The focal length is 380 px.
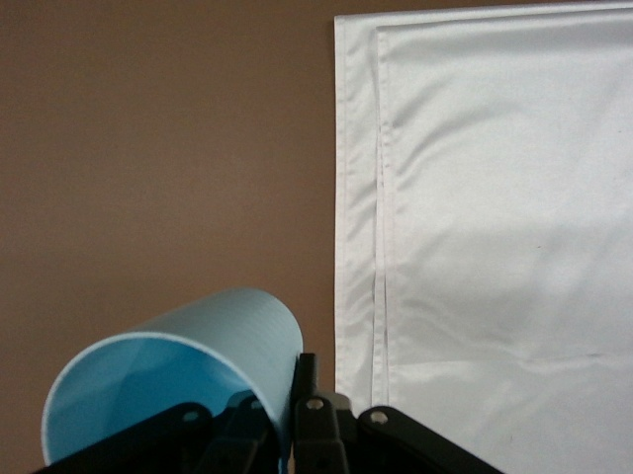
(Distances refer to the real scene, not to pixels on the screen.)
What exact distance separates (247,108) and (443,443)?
38.5 centimetres

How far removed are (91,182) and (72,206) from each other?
0.119 ft

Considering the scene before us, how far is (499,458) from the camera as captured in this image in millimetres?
421

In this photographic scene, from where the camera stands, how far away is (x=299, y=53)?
404mm

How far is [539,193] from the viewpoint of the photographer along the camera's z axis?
39.8 centimetres

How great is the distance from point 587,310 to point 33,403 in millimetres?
638

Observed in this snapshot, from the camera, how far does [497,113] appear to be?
1.295 ft

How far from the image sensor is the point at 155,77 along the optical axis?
0.416 meters

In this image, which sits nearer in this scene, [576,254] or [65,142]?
[576,254]

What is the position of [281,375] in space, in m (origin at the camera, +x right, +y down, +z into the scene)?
(-0.013, 0.047, 0.134)

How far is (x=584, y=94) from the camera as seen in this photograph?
388mm

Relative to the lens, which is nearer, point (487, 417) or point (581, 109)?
point (581, 109)

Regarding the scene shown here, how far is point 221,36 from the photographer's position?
0.408 meters

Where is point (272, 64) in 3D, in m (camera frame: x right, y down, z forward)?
(-0.050, -0.189, 0.407)

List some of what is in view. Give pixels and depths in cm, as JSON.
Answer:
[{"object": "blue cup", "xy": [188, 381], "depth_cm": 17.8}]

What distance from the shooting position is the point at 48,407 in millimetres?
116

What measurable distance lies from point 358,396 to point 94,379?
340 mm
